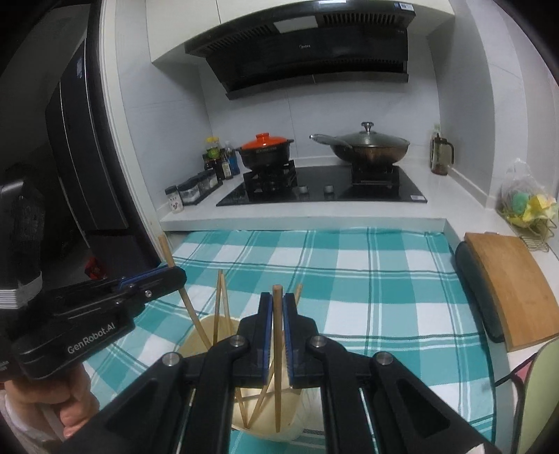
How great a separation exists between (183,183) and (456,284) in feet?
3.29

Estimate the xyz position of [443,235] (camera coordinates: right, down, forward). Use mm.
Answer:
(471, -18, 471)

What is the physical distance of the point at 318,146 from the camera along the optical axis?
1.01 meters

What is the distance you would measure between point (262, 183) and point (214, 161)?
393mm

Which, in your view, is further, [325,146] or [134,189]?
[325,146]

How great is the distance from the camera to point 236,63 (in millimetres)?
696

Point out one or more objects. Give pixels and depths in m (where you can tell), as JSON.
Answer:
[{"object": "checked cloth", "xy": [384, 279], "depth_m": 0.414}, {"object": "cream utensil cup", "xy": [197, 341]}, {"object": "fridge", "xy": [80, 139]}, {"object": "wooden cutting board", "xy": [510, 283]}]

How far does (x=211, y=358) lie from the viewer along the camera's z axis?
7.1 cm

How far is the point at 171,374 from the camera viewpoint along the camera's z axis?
60mm

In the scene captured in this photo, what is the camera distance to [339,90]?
804 millimetres

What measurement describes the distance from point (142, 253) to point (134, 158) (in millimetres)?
452

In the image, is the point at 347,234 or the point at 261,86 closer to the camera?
the point at 347,234

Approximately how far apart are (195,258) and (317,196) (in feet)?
1.43

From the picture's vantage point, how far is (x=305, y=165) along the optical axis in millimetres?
1043

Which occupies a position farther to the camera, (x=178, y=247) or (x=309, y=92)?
(x=309, y=92)

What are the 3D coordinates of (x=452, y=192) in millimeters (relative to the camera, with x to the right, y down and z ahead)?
(649, -180, 574)

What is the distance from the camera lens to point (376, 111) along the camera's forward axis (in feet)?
2.65

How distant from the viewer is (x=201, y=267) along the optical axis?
575 mm
